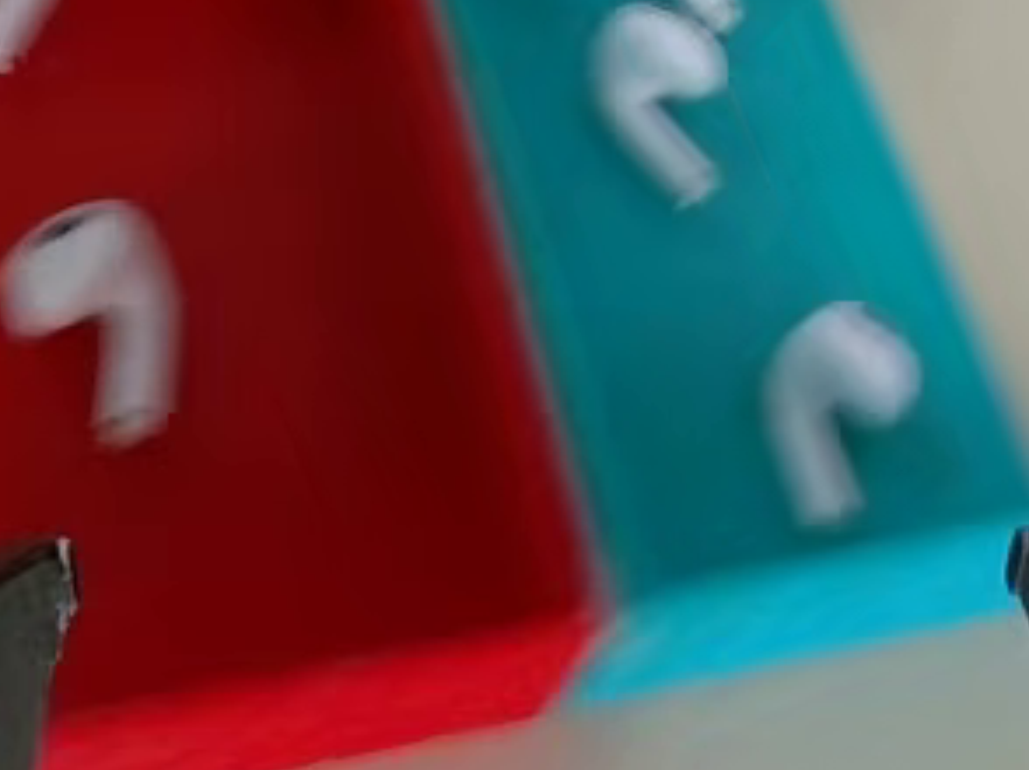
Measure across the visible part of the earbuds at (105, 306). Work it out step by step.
Physical size ≈ 3.4 cm
Edges: (35, 228), (175, 384)
Apparent size = sqrt((175 - 35)^2 + (384 - 228)^2) = 210 px
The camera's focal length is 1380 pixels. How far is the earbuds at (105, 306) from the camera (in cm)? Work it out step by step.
Distance = focal length * physical size / apparent size = 1380 * 3.4 / 210 = 22.3 cm
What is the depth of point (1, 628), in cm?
8.7
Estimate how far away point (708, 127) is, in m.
0.253
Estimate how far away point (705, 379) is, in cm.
22.8
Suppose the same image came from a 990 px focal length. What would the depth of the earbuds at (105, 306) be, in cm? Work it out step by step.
Distance = focal length * physical size / apparent size = 990 * 3.4 / 210 = 16.0 cm
